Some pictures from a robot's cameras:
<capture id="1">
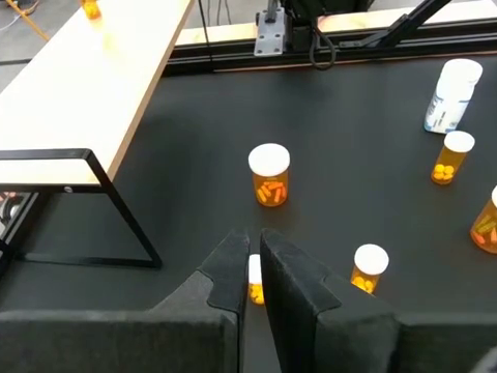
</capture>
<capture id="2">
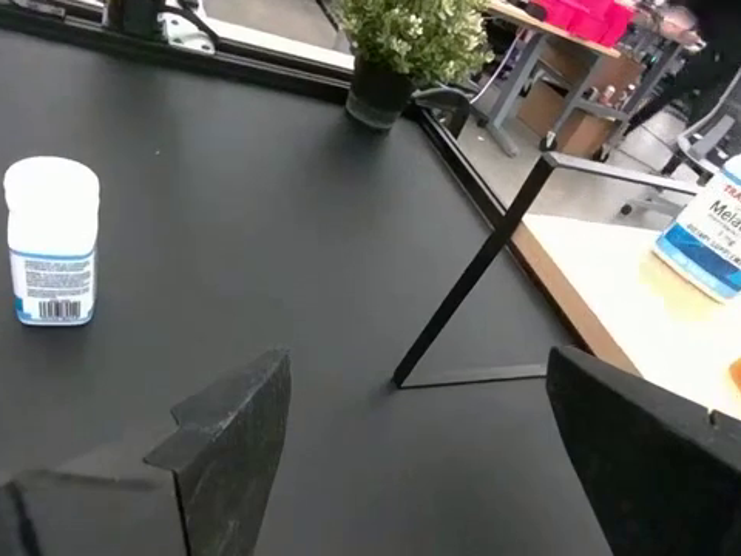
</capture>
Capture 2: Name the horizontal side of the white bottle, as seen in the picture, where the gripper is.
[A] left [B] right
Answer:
B
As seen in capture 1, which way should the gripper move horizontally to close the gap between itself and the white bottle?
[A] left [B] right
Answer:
B
